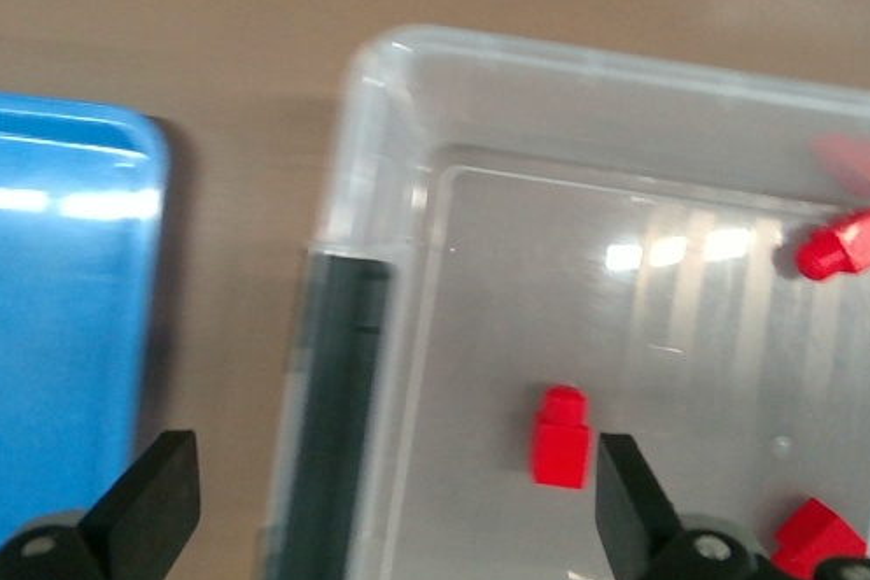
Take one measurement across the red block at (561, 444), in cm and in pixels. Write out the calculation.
True span ~ 6.2 cm
Edge pixels: (557, 486), (567, 385)
Span in the image = sqrt((567 - 557)**2 + (486 - 385)**2) = 101 px
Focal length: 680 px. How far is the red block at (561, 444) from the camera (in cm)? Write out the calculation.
Distance from the camera = focal length * true span / span in the image = 680 * 6.2 / 101 = 41.7 cm
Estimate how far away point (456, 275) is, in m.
0.45
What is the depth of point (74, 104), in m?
0.43
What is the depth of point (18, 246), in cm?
45.5
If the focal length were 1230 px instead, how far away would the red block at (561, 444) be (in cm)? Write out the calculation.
Distance from the camera = focal length * true span / span in the image = 1230 * 6.2 / 101 = 75.5 cm
